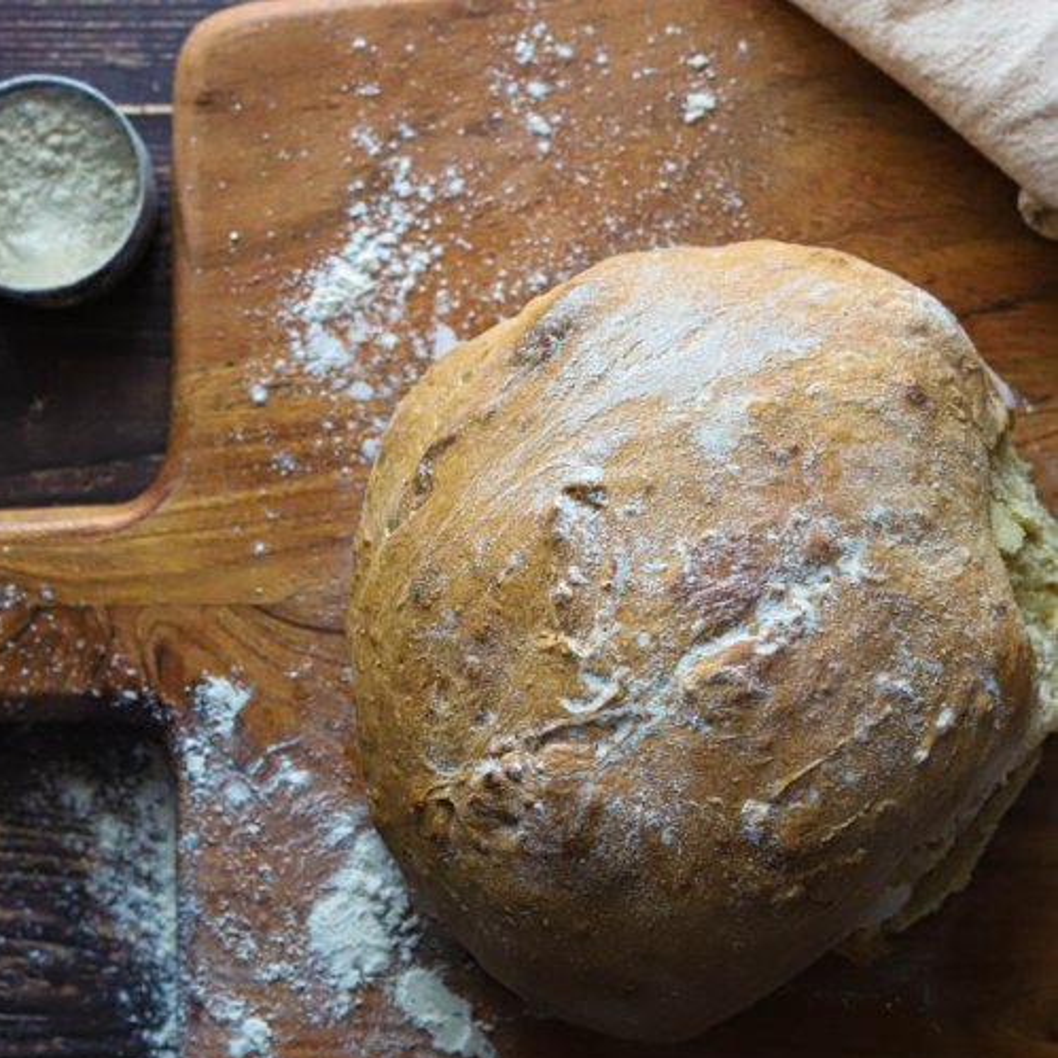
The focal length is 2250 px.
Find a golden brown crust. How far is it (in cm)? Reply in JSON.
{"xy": [688, 624], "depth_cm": 54.9}
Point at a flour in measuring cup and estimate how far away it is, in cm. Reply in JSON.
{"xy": [41, 187], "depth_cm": 67.6}
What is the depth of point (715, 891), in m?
0.556
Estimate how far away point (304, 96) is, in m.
0.663
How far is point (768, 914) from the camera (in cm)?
55.9
